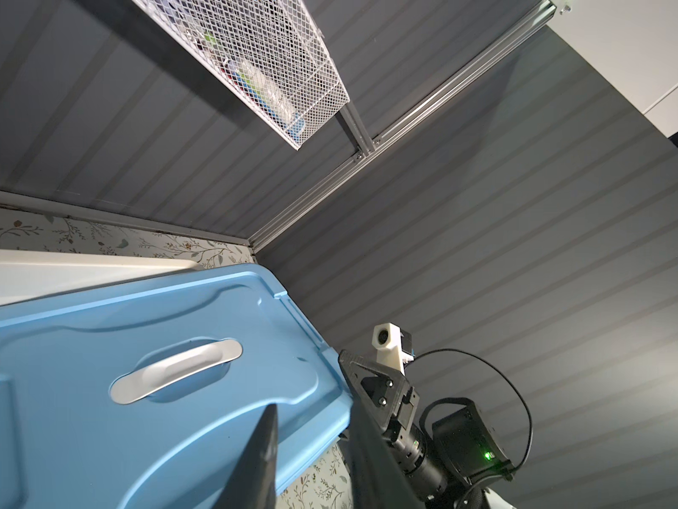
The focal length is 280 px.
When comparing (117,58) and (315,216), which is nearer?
(117,58)

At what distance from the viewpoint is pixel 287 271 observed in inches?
35.53

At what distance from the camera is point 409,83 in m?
0.687

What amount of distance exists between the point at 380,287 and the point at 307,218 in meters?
0.299

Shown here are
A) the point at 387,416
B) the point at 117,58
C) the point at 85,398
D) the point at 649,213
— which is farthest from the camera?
the point at 649,213

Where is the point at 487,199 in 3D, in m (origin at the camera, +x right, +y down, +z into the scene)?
(0.359, -0.124, 0.733)

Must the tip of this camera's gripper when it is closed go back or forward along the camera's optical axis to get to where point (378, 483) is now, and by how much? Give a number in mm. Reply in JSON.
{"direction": "back", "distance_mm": 30}

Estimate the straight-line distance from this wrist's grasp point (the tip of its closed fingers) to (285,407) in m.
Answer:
0.190

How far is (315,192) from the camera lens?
34.11 inches

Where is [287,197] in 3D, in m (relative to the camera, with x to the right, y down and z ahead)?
(-0.154, -0.157, 0.827)

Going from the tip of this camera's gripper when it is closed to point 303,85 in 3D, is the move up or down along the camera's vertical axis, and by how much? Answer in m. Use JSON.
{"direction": "up", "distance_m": 0.276}

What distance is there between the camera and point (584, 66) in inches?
27.27

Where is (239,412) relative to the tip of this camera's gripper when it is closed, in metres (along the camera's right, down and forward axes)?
(-0.075, 0.073, 0.139)

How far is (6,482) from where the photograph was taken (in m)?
0.137

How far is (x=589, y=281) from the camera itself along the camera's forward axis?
65.8cm

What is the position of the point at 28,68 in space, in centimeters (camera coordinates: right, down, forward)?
(-34.8, -19.5, 28.8)

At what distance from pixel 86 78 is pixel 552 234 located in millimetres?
881

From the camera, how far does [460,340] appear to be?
0.730m

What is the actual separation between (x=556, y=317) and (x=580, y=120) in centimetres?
41.2

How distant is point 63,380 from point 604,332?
0.876m

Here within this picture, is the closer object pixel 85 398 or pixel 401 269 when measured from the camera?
pixel 85 398

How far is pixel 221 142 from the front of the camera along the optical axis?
525mm

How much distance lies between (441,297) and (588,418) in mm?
355

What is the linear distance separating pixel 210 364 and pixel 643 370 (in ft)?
2.674

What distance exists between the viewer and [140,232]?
0.526 m

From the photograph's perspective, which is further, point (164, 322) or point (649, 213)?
point (649, 213)

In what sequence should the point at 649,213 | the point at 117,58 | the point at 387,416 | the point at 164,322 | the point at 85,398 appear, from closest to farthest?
the point at 85,398, the point at 164,322, the point at 387,416, the point at 117,58, the point at 649,213
